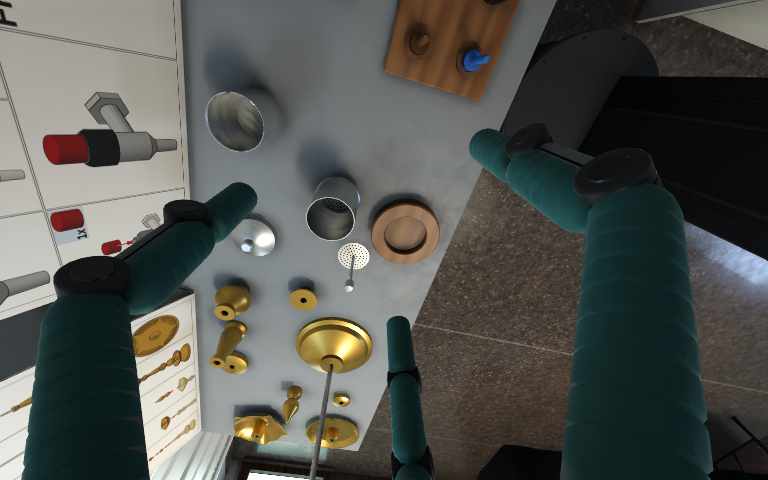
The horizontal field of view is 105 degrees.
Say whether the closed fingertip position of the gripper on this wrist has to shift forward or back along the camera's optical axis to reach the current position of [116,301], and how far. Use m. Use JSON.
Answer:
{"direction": "back", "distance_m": 0.091}

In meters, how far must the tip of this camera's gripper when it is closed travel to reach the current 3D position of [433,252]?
0.31

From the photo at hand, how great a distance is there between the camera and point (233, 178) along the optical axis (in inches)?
15.75

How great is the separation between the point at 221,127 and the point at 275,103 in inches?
2.61

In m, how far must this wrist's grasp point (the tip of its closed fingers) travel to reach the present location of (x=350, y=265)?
0.31

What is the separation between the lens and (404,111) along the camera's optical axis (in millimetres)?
361

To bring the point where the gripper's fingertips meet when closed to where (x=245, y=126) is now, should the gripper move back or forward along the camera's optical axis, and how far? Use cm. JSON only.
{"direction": "forward", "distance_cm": 19.9}

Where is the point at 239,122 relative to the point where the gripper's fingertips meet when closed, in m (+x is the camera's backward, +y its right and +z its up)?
(-0.197, -0.173, 0.140)

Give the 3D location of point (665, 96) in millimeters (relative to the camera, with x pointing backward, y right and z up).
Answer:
(-674, 643, 328)

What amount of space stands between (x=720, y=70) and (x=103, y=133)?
5.573 ft

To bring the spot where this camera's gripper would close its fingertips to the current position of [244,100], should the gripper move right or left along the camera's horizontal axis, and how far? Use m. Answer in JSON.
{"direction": "left", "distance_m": 0.161}

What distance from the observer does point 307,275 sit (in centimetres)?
48.1

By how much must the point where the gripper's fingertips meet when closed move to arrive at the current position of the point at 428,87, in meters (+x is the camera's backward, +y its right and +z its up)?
(-0.182, 0.058, 0.176)

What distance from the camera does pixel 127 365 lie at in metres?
0.07

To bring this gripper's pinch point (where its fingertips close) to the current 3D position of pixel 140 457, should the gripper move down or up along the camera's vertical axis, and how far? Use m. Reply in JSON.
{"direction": "down", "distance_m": 0.044}

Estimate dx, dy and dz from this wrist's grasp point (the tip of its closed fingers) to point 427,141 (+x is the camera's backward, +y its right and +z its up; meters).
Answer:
(-0.212, 0.061, 0.122)

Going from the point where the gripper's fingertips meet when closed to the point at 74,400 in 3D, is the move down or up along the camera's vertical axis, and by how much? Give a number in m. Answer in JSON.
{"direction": "down", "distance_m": 0.034}

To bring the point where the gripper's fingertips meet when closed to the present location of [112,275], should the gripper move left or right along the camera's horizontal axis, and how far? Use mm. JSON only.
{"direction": "left", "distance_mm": 67}

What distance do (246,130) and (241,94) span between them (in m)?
0.09

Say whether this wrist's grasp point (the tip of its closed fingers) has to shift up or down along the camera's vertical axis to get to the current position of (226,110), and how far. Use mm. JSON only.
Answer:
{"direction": "up", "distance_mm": 142}
